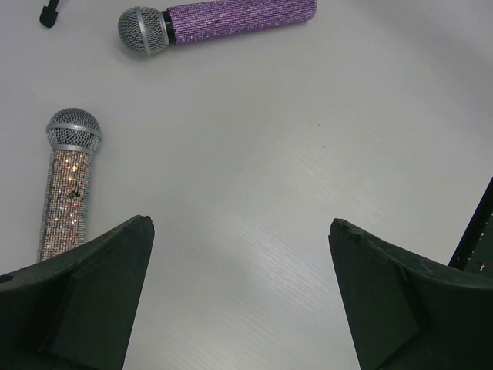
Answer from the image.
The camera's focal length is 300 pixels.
> To set a cup down right next to the silver glitter microphone near (72,130), which side of the image should it go on, right or left? Answer in JSON.
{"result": "left"}
> Where would the purple glitter microphone near (148,30) land, bottom or top, once the image is given a quarter-turn clockwise? Answer in JSON.
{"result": "top"}
> To put the purple glitter microphone near (148,30) dead centre, is aiming the camera a bit more to the left the correct fix? Answer in JSON.
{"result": "yes"}
